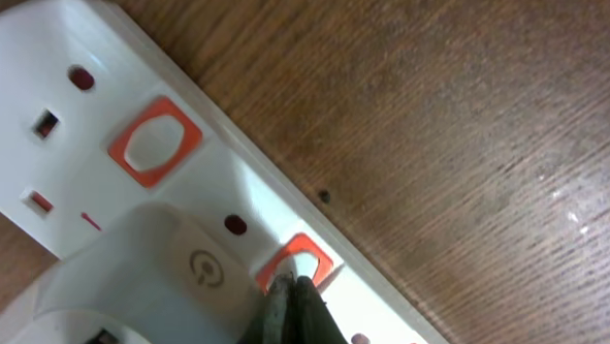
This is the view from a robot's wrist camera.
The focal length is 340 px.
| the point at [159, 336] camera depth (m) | 0.07 |
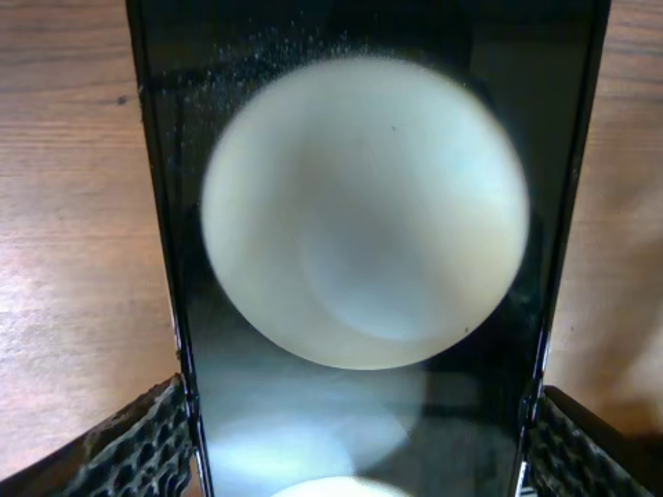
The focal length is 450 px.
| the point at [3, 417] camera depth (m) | 0.27 |
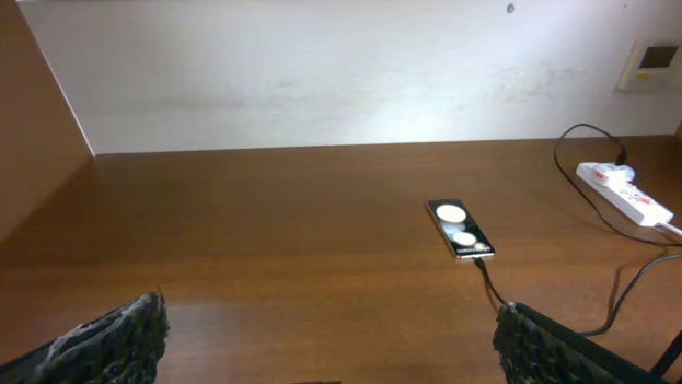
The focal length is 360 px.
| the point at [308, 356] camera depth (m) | 0.45 |
